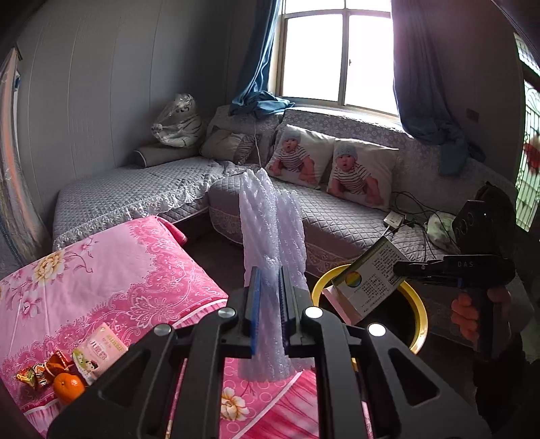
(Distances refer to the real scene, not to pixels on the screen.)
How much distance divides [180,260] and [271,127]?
1416 millimetres

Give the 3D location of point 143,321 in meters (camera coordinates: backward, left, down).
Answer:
(-0.258, 0.202, 0.163)

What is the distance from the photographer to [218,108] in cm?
186.2

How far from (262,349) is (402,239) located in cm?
87.6

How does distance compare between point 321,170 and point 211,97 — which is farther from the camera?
point 211,97

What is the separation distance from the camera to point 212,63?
176.7 cm

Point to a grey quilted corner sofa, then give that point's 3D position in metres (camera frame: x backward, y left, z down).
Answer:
[338,216], at (-0.899, -0.307, -0.013)

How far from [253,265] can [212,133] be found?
1.90 meters

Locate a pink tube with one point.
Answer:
(101, 351)

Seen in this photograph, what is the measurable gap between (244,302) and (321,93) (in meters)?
2.08

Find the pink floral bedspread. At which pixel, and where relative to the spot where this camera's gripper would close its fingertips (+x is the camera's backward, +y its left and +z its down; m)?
[118, 270], offset (-0.207, 0.314, 0.071)

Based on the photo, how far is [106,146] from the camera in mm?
1284

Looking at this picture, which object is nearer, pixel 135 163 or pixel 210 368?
pixel 210 368

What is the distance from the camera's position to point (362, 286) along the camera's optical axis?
9.21 inches

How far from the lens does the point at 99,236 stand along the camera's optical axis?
419mm

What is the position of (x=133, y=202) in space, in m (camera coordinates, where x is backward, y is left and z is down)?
(-0.877, 0.684, -0.086)

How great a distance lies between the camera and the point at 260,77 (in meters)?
1.58

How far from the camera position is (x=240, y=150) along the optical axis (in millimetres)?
1530

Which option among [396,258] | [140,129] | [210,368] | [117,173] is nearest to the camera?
[210,368]

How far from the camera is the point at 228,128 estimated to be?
5.541 ft

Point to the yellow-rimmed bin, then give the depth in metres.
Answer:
(419,324), 0.307 metres

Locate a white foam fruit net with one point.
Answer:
(270, 233)
